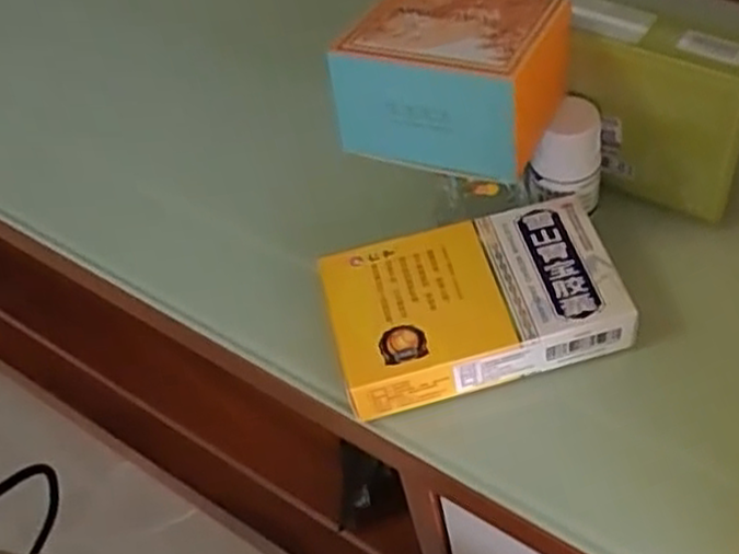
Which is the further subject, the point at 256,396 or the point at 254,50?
the point at 254,50

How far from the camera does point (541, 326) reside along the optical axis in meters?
0.35

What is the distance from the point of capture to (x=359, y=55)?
34.9cm

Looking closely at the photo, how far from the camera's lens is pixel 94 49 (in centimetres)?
140.6

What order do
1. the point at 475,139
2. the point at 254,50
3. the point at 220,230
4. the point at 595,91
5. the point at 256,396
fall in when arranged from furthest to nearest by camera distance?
the point at 220,230 > the point at 254,50 > the point at 256,396 > the point at 595,91 > the point at 475,139

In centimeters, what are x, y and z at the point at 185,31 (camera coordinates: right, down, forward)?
(-27.3, -37.6, 129.8)

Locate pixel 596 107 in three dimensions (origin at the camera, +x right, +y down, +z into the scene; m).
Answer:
(0.114, -0.085, 0.392)

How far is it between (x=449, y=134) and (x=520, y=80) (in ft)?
0.14

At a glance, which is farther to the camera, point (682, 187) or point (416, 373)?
point (682, 187)

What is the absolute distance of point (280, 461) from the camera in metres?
0.67

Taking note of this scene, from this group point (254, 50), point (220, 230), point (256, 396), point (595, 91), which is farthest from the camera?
point (220, 230)

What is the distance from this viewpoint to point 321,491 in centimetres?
66.6

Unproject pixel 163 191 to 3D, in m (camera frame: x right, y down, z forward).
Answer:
(-0.394, -0.168, 1.661)

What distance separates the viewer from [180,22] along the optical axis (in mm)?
1277

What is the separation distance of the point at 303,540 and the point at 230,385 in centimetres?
19.5

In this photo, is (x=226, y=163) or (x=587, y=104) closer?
(x=587, y=104)

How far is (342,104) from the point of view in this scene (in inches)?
14.19

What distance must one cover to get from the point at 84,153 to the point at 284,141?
1.226ft

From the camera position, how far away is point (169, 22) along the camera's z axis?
1288 mm

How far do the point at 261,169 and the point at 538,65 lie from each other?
133.7 centimetres

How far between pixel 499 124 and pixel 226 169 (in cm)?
134.6

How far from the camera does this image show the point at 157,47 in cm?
135.9

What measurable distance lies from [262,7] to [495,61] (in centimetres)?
89.8
